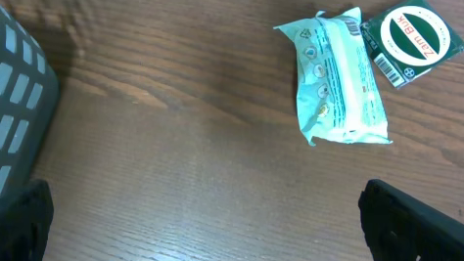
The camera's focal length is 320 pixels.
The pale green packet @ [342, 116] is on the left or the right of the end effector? right
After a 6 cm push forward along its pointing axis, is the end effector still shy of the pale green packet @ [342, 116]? yes
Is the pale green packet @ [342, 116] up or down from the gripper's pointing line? down
